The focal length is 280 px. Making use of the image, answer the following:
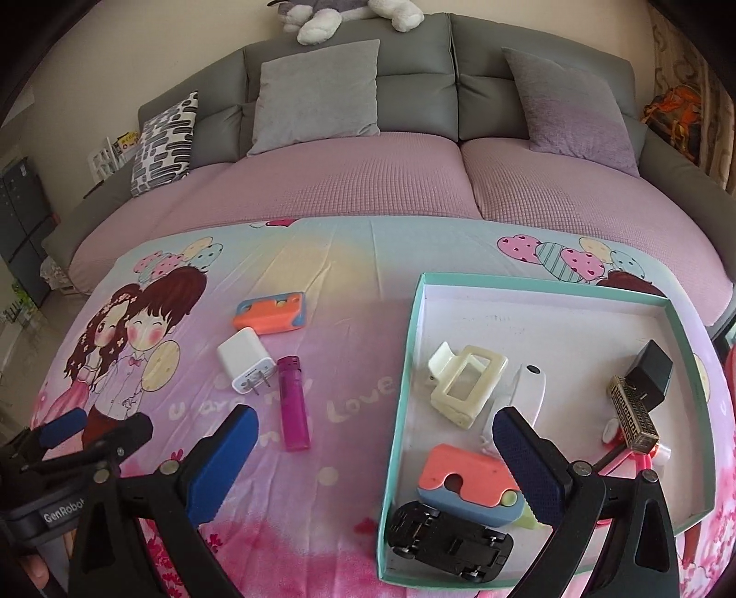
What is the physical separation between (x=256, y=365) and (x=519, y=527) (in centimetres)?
22.9

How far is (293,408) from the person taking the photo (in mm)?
202

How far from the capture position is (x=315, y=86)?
58.2 cm

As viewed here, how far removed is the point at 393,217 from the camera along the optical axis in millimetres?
364

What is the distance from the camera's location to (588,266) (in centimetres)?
26.0

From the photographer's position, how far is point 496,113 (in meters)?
0.612

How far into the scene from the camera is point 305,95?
23.28 inches

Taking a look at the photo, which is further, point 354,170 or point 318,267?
point 354,170

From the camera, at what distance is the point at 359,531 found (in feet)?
0.484

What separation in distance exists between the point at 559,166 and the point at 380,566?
0.732m

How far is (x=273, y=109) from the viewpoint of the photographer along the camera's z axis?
0.615m

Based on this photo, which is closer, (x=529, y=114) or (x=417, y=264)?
(x=417, y=264)

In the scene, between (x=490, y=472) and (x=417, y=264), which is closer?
(x=490, y=472)

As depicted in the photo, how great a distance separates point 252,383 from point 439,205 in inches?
14.36

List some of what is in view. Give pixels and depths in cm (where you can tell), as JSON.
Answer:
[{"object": "teal-rimmed tray", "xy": [571, 353], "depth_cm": 19.8}, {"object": "white charger", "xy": [245, 360], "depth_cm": 21.6}, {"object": "magenta lighter", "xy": [293, 403], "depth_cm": 20.5}, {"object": "cream hair clip", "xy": [467, 384], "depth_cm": 17.4}, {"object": "black charger", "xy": [652, 373]}, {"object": "black toy car", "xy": [448, 541], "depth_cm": 11.8}]

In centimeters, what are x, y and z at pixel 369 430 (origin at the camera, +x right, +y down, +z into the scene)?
(-0.2, 7.5, 19.2)

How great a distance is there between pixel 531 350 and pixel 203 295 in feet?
1.166

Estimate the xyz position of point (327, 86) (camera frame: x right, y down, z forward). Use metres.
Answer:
(-0.128, -0.674, 0.582)
